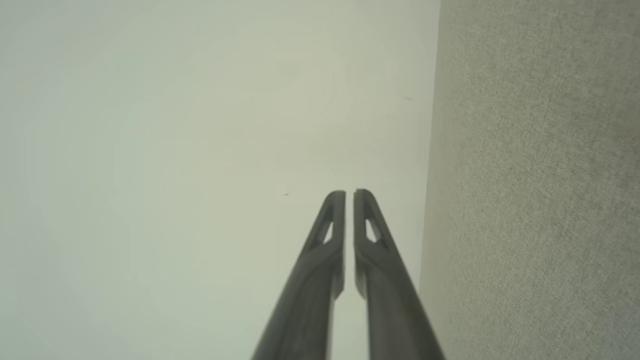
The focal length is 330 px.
- what is distance of the point located at (x=605, y=159) to the camera
- 13.1 cm
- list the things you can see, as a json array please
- ["dark two-fingered gripper", "plain pale surface", "greyish-beige textured surface", "tiny dark marks"]
- Camera-to-spot at pixel (x=569, y=162) range?
- 15.4 cm
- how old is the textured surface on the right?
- can't tell from a photo
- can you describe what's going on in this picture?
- a dark two-fingered gripper pokes up from the bottom of the frame, with its fingertips almost touching. behind it is a plain pale surface with a couple of tiny dark marks, and a greyish-beige textured surface runs down the right side. the gripper doesn't seem to be holding anything.
- which of the spot at pixel (x=484, y=329) and the spot at pixel (x=516, y=117) does the camera see from farther away
- the spot at pixel (x=484, y=329)
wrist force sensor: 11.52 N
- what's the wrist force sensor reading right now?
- the wrist force sensor reads 11.52 N.
